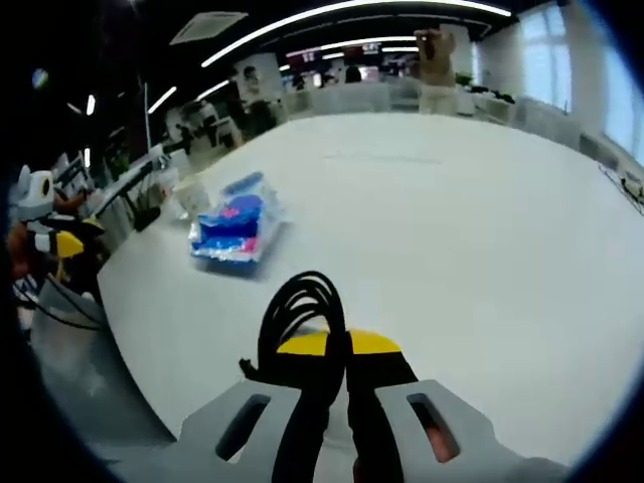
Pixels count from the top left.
Okay, the spot at pixel (248, 71) versus the spot at pixel (218, 309): which one's closer to the camera?
=> spot at pixel (218, 309)
Which of the two, the spot at pixel (366, 94) or the spot at pixel (193, 228), is further from the camera?
=> spot at pixel (366, 94)
Tell me the distance from the camera to the spot at pixel (183, 301). Use centimetres. Digits only.
=> 21.8
As seen in the photo, which lies farther from the camera: the spot at pixel (388, 299) or the spot at pixel (227, 293)?
=> spot at pixel (227, 293)
Estimate, in the real 3D scene, the distance from the spot at pixel (227, 293) to the spot at pixel (193, 228). Use centimetres. Digits only.
=> 12.7
